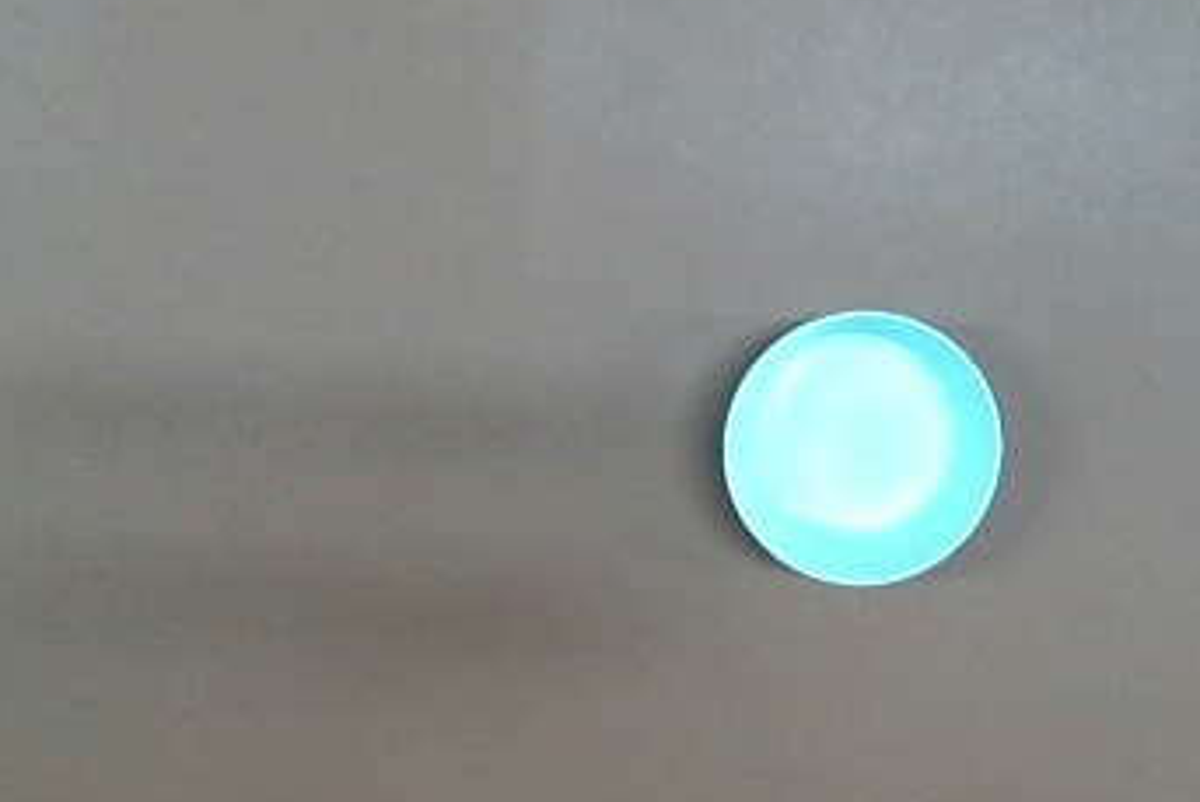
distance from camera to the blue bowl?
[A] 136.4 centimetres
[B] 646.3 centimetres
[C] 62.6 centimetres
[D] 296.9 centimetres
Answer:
C
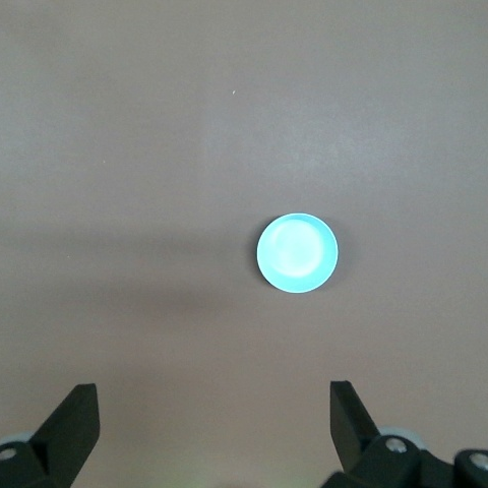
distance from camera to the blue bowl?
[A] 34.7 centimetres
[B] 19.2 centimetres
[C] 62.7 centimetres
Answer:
C
